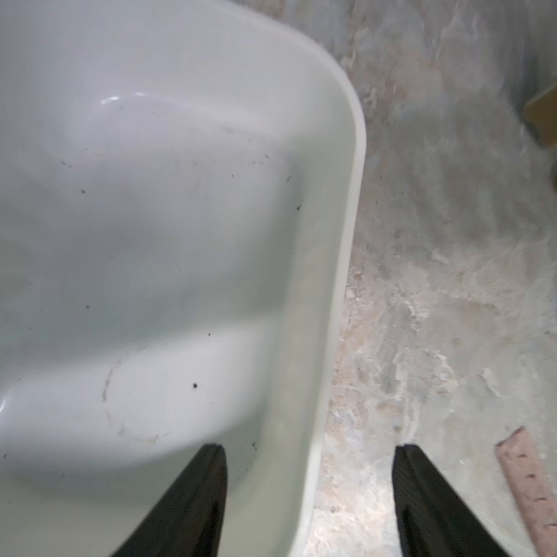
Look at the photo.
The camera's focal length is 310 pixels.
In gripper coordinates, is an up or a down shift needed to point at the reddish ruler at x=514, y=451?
Down.
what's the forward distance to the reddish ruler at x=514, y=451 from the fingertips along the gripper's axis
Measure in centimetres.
Roughly 8.7 cm.
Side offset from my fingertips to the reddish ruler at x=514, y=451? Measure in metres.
0.148 m to the right.
